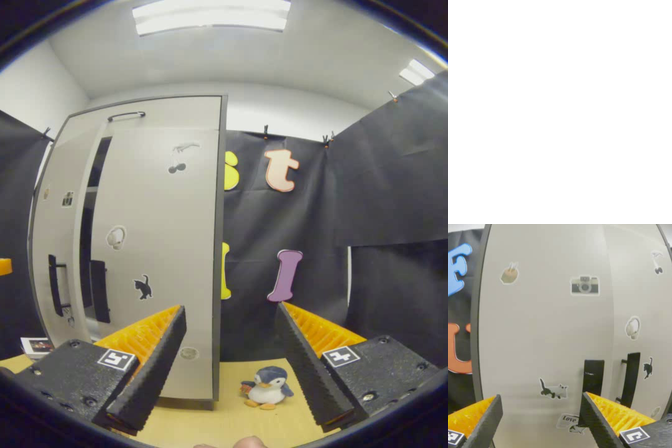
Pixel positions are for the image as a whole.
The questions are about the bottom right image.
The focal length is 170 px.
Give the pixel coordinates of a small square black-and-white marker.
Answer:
(448,436)

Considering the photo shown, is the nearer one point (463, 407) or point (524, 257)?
point (524, 257)

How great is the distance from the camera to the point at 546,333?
30.7 centimetres

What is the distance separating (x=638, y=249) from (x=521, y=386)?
501mm

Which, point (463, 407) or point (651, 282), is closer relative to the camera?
point (651, 282)

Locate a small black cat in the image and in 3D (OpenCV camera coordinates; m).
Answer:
(648,367), at (0.223, 0.094, 0.360)

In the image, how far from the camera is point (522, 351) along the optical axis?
303 millimetres

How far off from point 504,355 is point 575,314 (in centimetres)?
16.4

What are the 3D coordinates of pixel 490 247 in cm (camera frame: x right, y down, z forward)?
(-15.1, -22.3, 28.7)

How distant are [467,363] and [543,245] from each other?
0.807 metres

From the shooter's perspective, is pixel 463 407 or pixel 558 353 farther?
pixel 463 407

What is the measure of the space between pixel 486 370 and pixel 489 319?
117 millimetres

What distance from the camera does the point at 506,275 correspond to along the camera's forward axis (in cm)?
29.4

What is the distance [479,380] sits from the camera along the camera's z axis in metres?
0.294

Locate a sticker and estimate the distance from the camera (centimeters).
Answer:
(570, 420), 32.2 centimeters

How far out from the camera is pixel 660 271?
1.238 feet

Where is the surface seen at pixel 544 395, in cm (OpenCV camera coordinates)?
(-2.9, 13.9, 31.2)

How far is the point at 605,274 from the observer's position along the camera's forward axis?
1.053 ft

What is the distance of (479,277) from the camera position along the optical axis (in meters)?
0.290

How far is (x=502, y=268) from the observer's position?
0.293 metres
